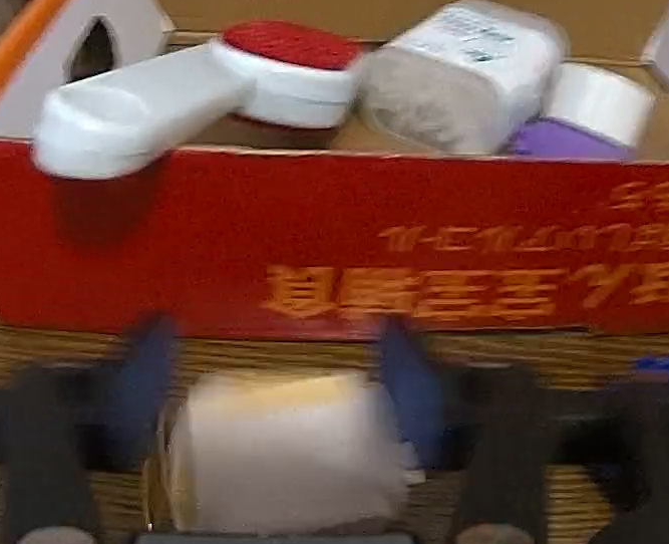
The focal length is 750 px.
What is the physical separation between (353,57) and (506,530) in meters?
0.233

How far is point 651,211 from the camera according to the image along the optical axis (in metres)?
0.198

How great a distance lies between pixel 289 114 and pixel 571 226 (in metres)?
0.101

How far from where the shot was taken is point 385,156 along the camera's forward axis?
0.589 ft

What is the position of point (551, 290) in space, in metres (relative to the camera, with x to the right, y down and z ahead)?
(0.064, 0.007, 0.215)

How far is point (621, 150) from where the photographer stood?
295 millimetres

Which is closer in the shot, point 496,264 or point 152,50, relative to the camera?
point 496,264

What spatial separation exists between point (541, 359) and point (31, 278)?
0.506 feet

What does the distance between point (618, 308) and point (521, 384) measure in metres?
0.137

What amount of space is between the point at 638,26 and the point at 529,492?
1.286 ft

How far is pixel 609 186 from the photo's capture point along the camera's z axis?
19.0 centimetres

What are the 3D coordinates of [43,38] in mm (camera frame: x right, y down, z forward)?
(-101, -79, 237)

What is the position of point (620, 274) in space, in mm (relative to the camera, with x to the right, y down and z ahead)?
(85, 3, 214)

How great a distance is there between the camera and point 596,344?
0.232 m

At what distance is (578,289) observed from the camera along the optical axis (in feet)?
0.711

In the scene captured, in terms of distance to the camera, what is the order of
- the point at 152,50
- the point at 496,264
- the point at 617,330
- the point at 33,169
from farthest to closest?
the point at 152,50, the point at 617,330, the point at 496,264, the point at 33,169

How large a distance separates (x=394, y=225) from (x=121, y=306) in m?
0.082

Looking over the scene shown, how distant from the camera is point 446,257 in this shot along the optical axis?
0.203 metres

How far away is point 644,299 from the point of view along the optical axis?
223mm

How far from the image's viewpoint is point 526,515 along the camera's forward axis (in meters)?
0.071

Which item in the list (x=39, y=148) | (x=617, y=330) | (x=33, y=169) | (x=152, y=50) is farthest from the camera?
(x=152, y=50)

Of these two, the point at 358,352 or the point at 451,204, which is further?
the point at 358,352
